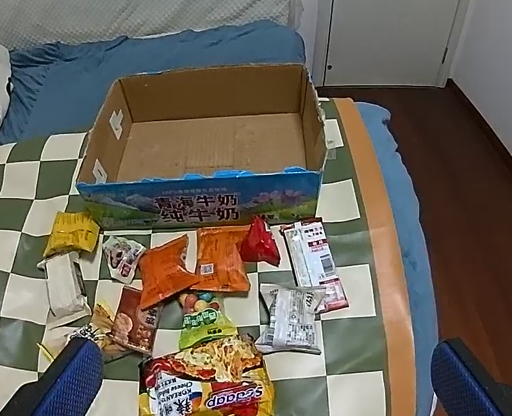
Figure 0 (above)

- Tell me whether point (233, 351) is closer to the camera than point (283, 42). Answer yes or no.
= Yes.
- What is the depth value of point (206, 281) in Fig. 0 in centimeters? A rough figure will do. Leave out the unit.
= 45
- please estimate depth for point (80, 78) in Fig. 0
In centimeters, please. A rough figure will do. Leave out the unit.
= 130
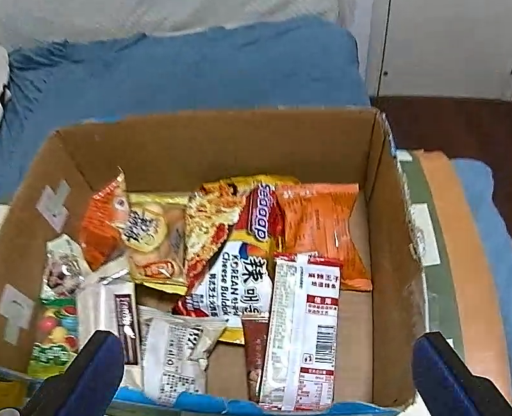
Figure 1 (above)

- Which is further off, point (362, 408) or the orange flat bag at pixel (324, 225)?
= orange flat bag at pixel (324, 225)
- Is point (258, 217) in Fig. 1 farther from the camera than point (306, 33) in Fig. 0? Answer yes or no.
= No.
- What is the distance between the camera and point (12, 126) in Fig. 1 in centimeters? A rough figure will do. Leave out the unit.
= 116
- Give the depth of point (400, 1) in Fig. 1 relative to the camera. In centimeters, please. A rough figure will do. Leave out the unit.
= 150
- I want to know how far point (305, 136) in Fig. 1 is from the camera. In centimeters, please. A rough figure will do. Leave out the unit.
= 36
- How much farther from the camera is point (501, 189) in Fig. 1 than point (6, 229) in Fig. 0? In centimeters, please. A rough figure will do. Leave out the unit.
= 98
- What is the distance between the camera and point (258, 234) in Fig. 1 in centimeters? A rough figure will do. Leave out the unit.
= 35
